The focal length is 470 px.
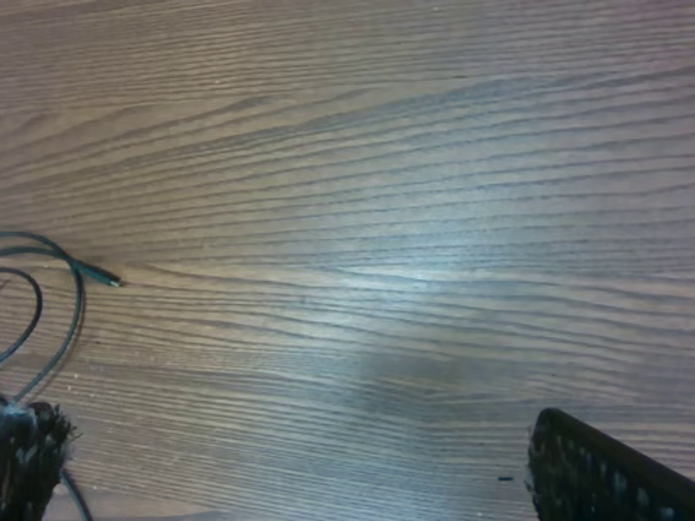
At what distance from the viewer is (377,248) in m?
0.30

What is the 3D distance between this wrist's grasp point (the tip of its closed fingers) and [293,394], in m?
0.22

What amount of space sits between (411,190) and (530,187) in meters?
0.07

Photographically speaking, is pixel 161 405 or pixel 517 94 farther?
pixel 161 405

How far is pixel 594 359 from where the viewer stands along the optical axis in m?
0.28

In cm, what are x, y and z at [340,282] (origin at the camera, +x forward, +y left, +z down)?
(30.4, 0.5, 1.4)

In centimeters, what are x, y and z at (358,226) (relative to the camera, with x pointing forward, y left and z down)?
(30.5, -0.6, -2.2)

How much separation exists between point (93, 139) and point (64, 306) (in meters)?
0.13

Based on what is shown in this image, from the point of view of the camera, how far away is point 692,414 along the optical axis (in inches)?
10.50

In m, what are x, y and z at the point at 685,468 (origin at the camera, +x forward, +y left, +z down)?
(0.265, -0.178, 0.110)

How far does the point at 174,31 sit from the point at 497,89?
23.6cm

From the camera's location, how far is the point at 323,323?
0.30 metres

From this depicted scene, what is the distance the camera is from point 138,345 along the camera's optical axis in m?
0.32

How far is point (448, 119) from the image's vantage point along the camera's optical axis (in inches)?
11.89

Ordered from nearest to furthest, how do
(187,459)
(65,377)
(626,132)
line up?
1. (626,132)
2. (187,459)
3. (65,377)

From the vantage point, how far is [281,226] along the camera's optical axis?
314 mm

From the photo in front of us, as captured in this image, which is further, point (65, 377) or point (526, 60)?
point (65, 377)

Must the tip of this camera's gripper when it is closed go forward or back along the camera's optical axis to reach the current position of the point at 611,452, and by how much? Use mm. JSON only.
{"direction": "back", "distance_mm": 17}

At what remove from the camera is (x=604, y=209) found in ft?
0.93

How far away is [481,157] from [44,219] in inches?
12.78

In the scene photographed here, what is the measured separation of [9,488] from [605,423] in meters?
0.29

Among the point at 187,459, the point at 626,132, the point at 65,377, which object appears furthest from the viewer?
the point at 65,377

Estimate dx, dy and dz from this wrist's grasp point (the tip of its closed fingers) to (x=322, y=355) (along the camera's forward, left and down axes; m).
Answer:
(0.207, 0.008, 0.026)

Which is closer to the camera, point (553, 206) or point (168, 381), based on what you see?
point (553, 206)

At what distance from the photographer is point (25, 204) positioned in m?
0.35

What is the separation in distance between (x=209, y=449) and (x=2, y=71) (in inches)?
13.90

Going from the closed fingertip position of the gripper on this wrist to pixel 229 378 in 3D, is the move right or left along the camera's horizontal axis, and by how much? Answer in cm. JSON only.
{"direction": "left", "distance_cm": 7.1}
